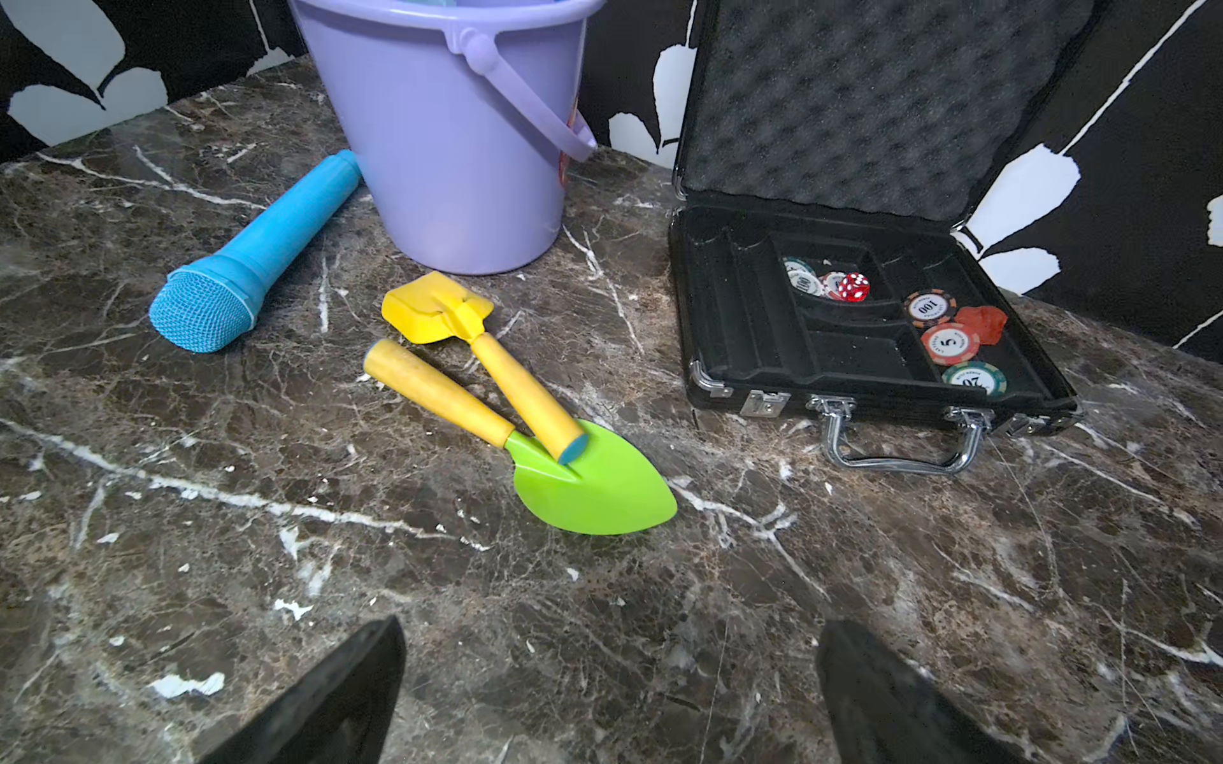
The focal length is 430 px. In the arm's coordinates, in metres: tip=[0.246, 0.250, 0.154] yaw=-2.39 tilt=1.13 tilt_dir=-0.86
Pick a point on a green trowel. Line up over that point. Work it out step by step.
Green trowel: at (590, 488)
Spot straight below the gripper: (584, 703)
Offset right in the image ~ -0.001 m
Offset up in the image ~ 0.103 m
Image right, in the arm's axes = (cos(yaw), sin(yaw)) = (cos(-2.39), sin(-2.39)) = (-0.731, -0.683)
Image up, in the arm's axes = (-sin(yaw), cos(yaw)) = (0.683, -0.731)
Move = offset right * image right + offset up * image up = -0.001 * (-0.731, -0.683) + 0.103 * (0.683, -0.731) = (0.071, -0.075) m
Target = tip + move = (0.246, 0.250) + (0.071, -0.075) = (0.317, 0.175) m
Length of the move = sqrt(0.071**2 + (-0.075)**2) = 0.103 m
Lined up already (within 0.02 m)? 0.103 >= 0.02, so no
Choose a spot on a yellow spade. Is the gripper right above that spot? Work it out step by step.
Yellow spade: at (437, 311)
Spot straight below the gripper: (584, 703)
Offset right in the image ~ -0.114 m
Offset up in the image ~ 0.211 m
Image right, in the arm's axes = (cos(yaw), sin(yaw)) = (cos(-2.39), sin(-2.39)) = (-0.731, -0.683)
Image up, in the arm's axes = (-sin(yaw), cos(yaw)) = (0.683, -0.731)
Move = offset right * image right + offset up * image up = -0.114 * (-0.731, -0.683) + 0.211 * (0.683, -0.731) = (0.227, -0.076) m
Target = tip + move = (0.246, 0.250) + (0.227, -0.076) = (0.473, 0.174) m
Length of the move = sqrt(0.227**2 + (-0.076)**2) = 0.239 m
Lined up (within 0.02 m)? 0.239 >= 0.02, so no
